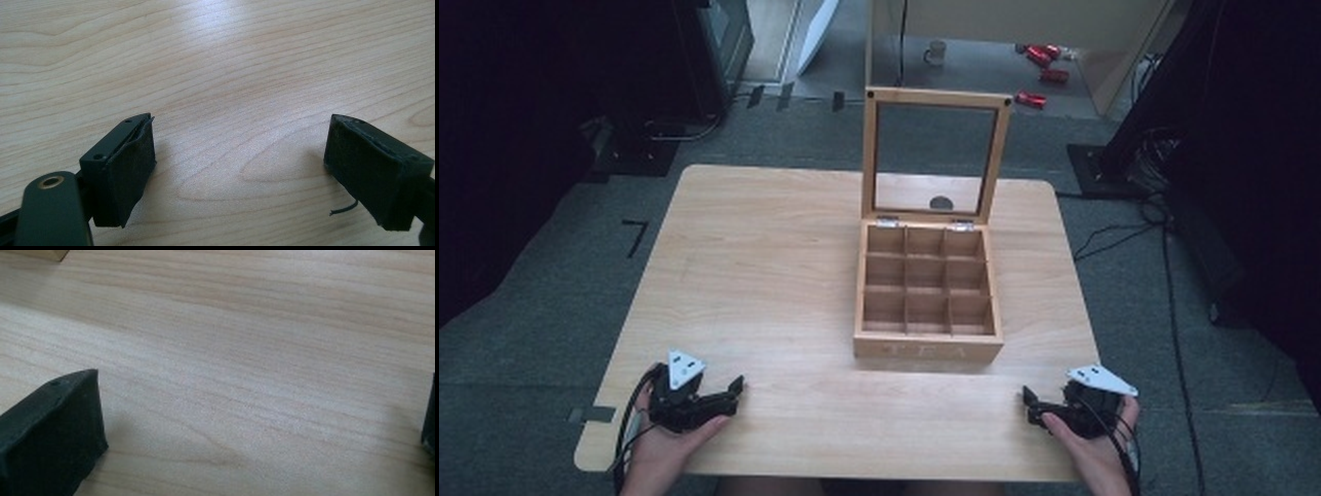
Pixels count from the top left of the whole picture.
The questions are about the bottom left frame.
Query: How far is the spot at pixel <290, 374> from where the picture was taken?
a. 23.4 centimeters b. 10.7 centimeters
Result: b
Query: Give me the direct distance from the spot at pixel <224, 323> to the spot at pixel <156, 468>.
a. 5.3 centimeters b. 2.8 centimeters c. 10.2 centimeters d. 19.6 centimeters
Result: a
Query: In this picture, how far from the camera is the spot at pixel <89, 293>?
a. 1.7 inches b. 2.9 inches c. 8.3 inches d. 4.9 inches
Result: d
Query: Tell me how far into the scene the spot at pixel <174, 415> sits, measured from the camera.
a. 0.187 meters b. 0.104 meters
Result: b
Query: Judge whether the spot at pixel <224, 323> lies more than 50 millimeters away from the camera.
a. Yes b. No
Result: a
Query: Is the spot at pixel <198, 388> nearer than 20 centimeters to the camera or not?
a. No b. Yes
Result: b
